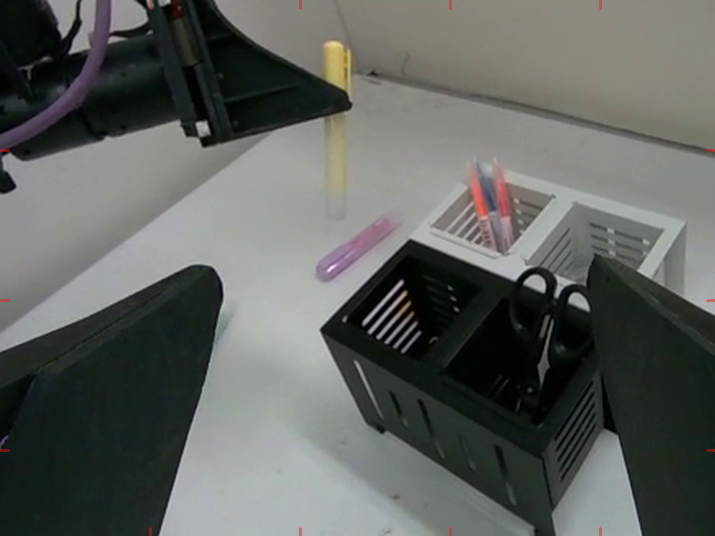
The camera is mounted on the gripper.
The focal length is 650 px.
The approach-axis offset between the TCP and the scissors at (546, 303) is 13.0 cm.
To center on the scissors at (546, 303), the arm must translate right.
